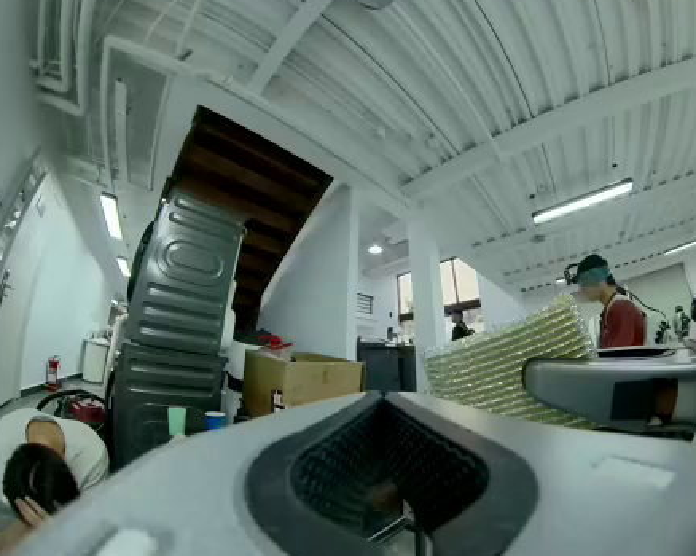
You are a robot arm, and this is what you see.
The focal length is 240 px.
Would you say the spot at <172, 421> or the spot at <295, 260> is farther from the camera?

spot at <295, 260>

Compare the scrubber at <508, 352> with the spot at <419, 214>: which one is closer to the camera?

scrubber at <508, 352>

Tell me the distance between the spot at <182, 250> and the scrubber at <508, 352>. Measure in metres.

1.40

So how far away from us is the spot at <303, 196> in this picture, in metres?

2.28

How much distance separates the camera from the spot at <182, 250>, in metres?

1.14

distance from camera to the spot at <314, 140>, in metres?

1.62

